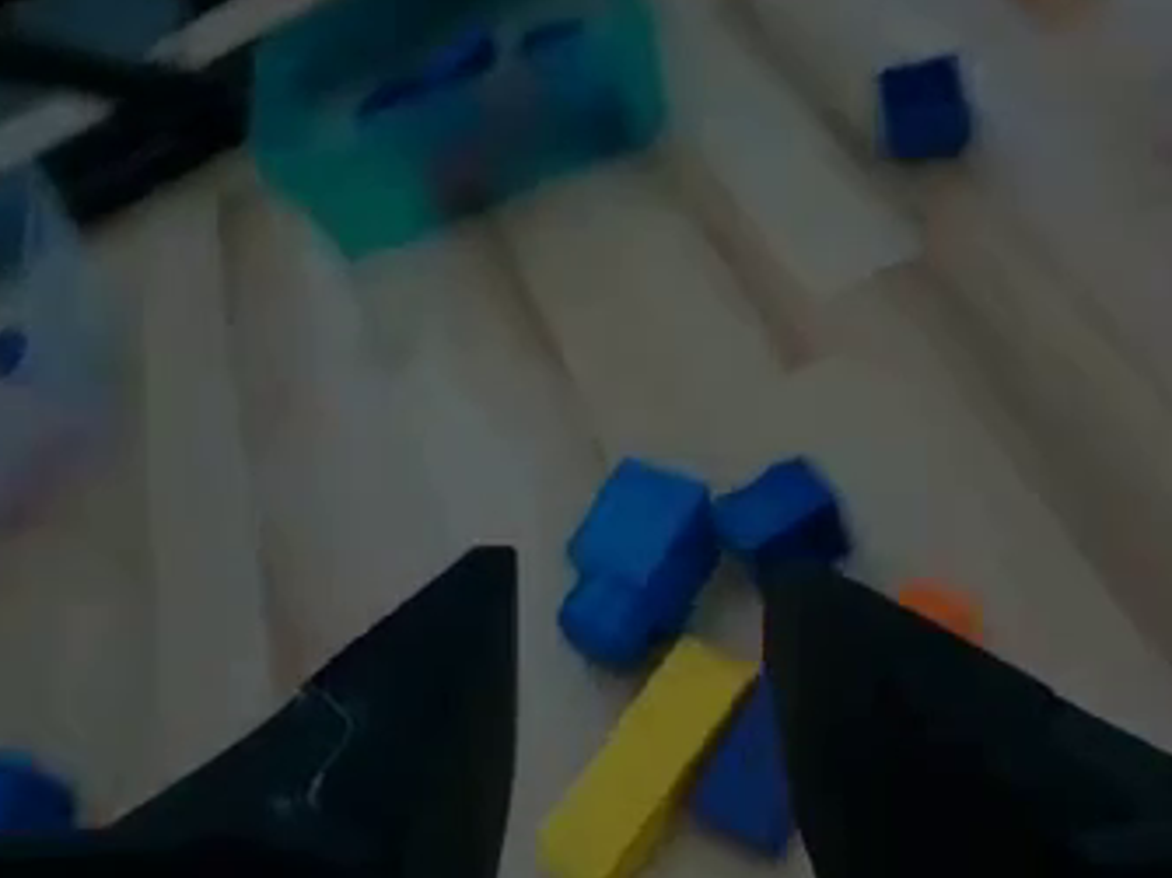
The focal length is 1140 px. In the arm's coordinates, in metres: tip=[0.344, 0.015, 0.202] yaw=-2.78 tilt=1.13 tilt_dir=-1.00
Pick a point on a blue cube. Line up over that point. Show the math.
Blue cube: pixel (921, 85)
Going straight down, the gripper lands: below the image
Gap right in the image ≈ 0.064 m
Gap up in the image ≈ 0.315 m
Image right, in the arm's axes = (cos(yaw), sin(yaw)) = (cos(-2.78), sin(-2.78)) = (-0.935, -0.354)
Image up, in the arm's axes = (-sin(yaw), cos(yaw)) = (0.354, -0.935)
Move = gap right * image right + gap up * image up = 0.064 * (-0.935, -0.354) + 0.315 * (0.354, -0.935) = (0.052, -0.317) m
New position = tip + move = (0.344, 0.015) + (0.052, -0.317) = (0.396, -0.302) m
Length of the move = sqrt(0.052^2 + (-0.317)^2) = 0.321 m
Lined up before the move (within 0.02 m)? 0.321 >= 0.02, so no
